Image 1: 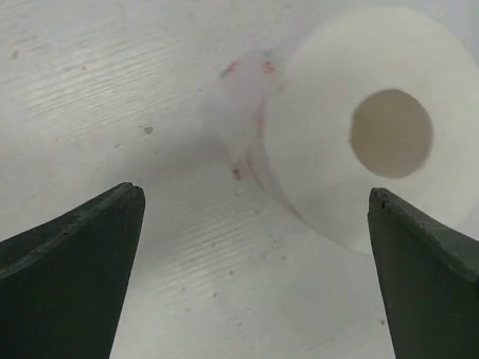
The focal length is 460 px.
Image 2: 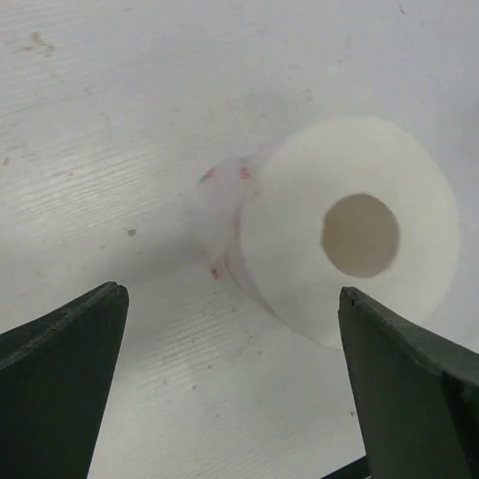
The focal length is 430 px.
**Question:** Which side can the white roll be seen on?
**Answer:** right

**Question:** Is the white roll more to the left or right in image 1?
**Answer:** right

